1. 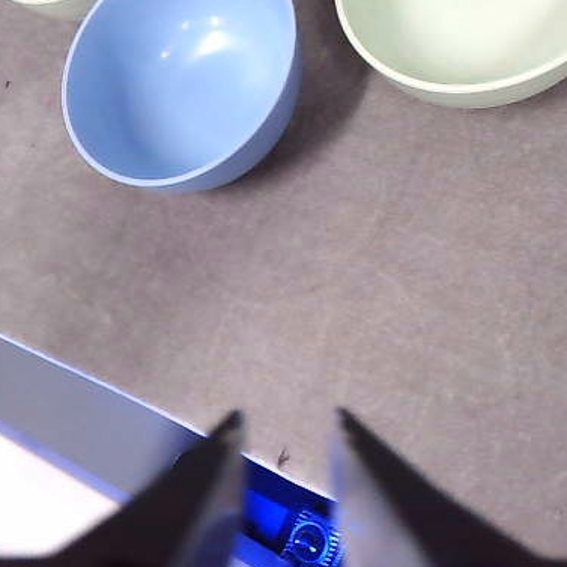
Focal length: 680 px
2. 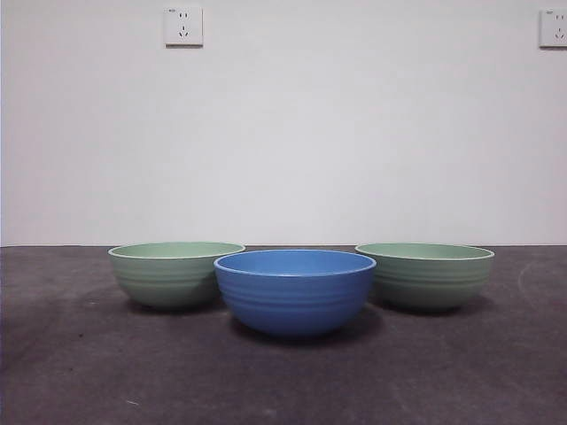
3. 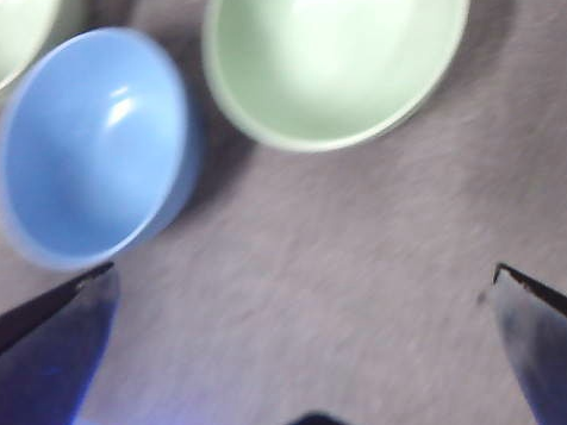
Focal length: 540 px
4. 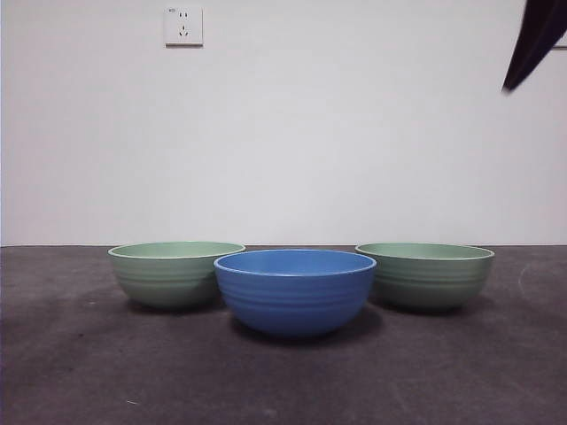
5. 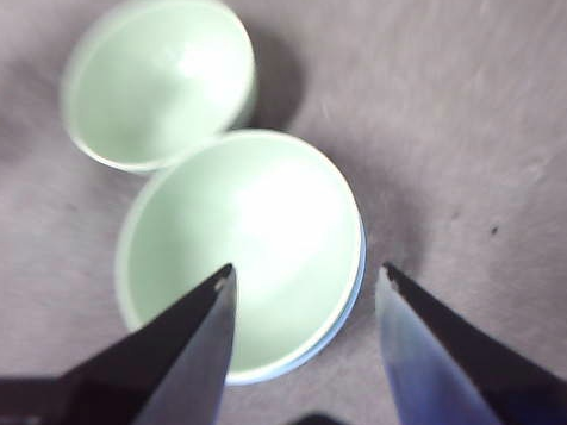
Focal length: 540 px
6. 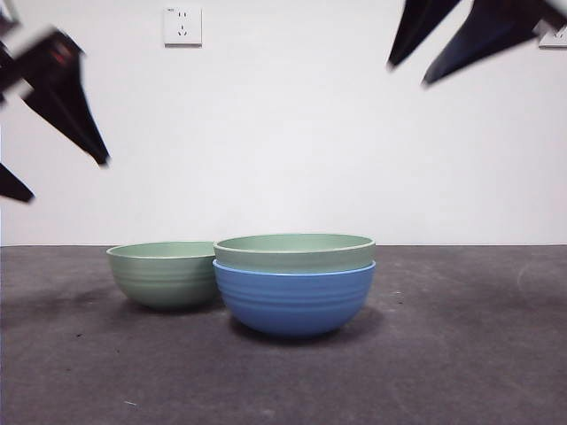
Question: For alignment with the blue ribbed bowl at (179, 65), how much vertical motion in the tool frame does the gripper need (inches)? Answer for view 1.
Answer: up by 2.1

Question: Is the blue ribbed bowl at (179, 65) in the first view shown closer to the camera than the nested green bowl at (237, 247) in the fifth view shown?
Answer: No.

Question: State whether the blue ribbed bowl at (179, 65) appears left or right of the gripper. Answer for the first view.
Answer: left

